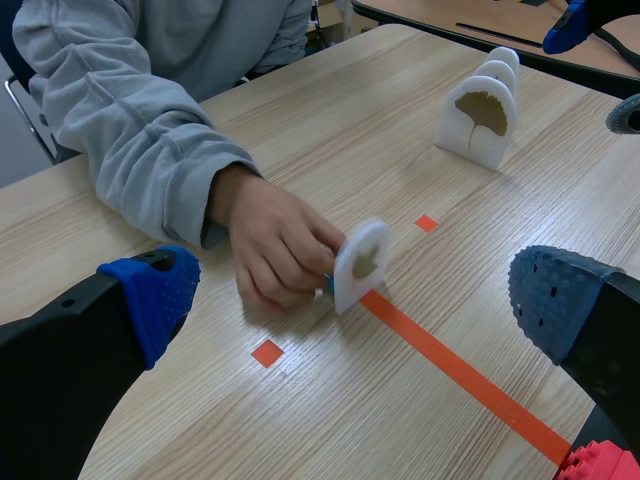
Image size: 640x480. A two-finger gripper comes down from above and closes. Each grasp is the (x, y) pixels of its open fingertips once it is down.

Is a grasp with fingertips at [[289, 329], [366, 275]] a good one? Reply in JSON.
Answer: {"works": false, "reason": "slips"}

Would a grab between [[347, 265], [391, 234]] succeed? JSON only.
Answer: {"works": false, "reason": "finger_hits_object"}

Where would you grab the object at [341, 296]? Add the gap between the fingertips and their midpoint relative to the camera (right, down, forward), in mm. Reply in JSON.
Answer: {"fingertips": [[322, 282], [393, 235]], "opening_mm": 78, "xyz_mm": [30, 8, 324]}

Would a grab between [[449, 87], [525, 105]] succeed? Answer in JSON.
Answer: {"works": false, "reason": "slips"}

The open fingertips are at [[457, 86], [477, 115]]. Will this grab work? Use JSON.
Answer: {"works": true}

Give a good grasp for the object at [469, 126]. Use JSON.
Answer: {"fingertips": [[444, 95], [523, 113]]}

